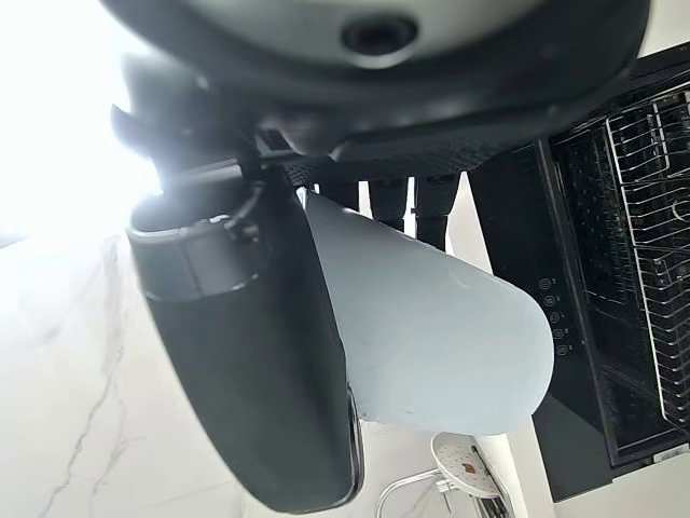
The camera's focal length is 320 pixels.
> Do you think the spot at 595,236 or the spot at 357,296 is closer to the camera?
The spot at 357,296.
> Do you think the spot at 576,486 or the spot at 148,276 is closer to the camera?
The spot at 148,276.
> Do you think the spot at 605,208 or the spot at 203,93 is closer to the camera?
The spot at 203,93.
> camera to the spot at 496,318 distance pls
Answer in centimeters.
12.1cm.
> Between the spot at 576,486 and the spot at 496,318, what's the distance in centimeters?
51.6cm.
